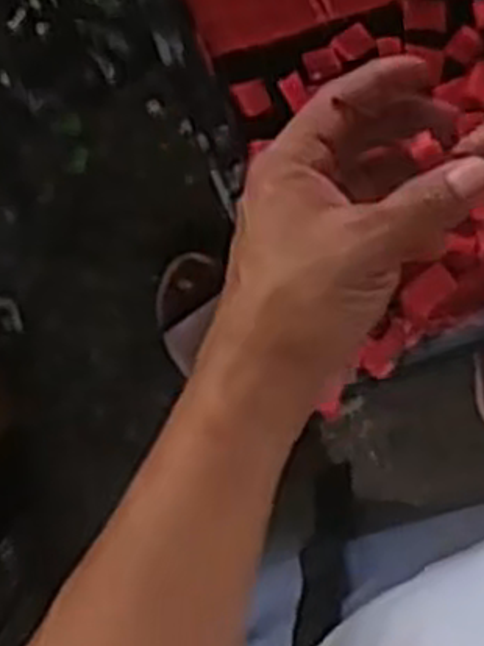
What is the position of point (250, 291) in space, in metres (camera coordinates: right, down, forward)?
(0.003, -0.013, 0.441)

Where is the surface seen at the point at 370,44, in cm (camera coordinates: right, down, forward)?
(6.4, -13.9, 56.4)

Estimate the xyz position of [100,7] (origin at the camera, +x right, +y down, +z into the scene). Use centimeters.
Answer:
(-7.2, -16.2, 58.1)

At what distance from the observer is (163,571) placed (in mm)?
404

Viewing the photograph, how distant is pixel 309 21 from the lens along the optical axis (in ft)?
1.851

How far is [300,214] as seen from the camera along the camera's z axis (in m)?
0.443

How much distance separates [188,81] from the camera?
0.572 m

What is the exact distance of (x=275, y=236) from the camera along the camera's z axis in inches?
17.48

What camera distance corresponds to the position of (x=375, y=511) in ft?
2.246

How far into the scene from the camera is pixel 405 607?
425mm

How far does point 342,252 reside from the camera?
433mm

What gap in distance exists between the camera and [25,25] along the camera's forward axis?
0.588 metres
